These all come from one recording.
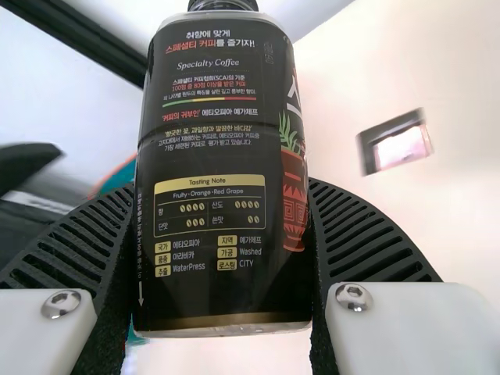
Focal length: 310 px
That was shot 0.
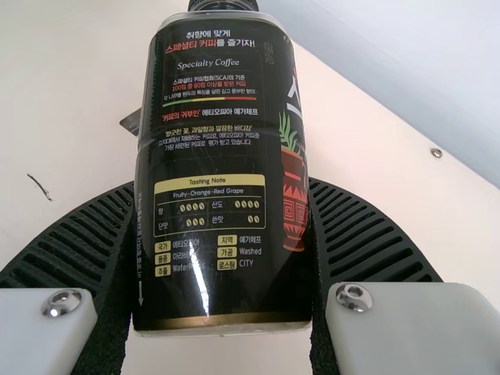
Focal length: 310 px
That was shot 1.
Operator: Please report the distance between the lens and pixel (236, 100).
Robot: 9.4 centimetres
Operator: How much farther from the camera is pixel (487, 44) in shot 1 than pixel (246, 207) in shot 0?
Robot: 23.9 centimetres
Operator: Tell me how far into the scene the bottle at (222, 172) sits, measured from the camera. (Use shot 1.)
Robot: 8.7 centimetres
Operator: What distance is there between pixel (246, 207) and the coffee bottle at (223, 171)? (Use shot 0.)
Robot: 1.2 centimetres
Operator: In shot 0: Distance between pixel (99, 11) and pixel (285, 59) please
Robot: 51.4 centimetres
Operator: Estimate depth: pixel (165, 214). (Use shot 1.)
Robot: 8.7 centimetres
